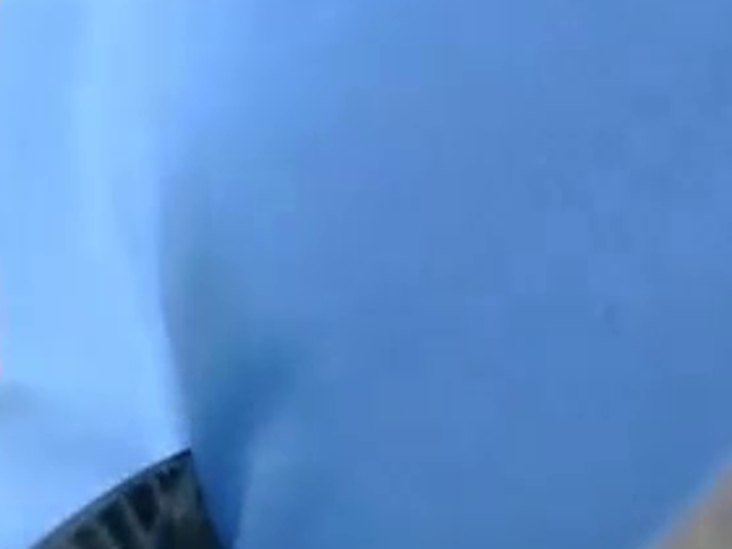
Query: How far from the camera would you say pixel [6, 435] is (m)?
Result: 0.194
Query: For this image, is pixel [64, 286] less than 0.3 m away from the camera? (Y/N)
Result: Y
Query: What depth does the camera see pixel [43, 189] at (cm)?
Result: 18.5
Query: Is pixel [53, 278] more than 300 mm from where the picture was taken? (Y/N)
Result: N
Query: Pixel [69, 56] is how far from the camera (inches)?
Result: 6.9
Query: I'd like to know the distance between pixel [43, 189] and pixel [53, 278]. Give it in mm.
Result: 14
